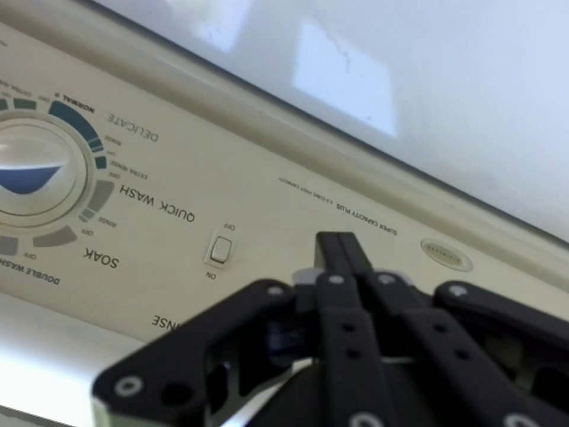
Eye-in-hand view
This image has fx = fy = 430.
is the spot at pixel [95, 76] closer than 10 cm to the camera No
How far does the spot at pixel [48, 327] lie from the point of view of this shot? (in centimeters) Roughly 21.9 cm from the viewpoint.
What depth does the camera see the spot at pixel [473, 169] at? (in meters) Looks like 0.336 m.
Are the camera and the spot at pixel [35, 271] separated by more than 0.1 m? Yes
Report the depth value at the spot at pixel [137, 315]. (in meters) Its depth is about 0.246 m.
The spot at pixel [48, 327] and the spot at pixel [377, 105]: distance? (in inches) Around 9.7 in.
